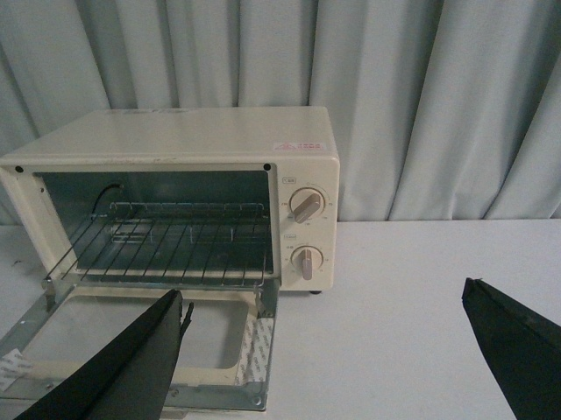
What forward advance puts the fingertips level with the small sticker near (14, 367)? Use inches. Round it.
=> 6
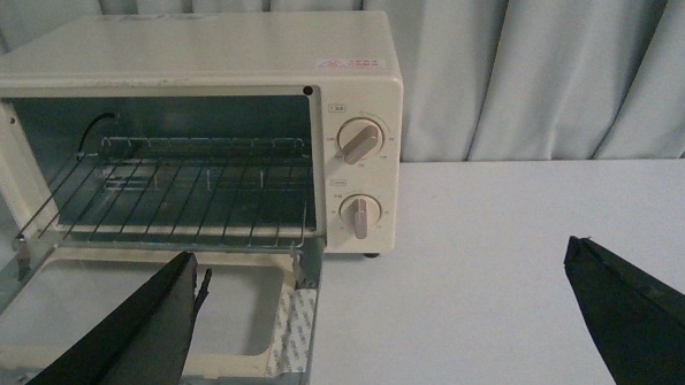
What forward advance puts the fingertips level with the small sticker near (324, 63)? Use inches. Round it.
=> 10
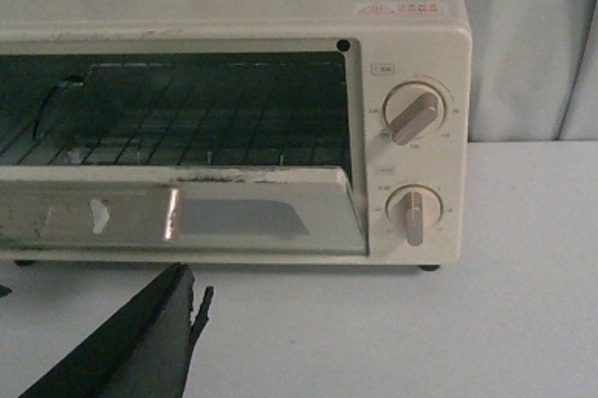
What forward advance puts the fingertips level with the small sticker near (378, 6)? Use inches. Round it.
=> 10
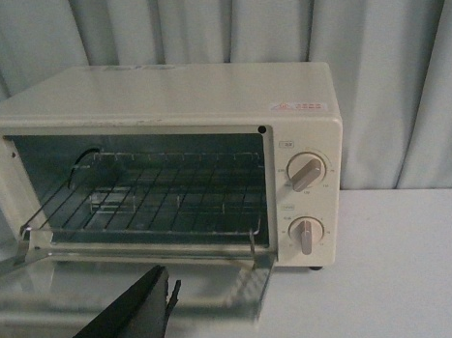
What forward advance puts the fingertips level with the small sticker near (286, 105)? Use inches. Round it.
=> 10
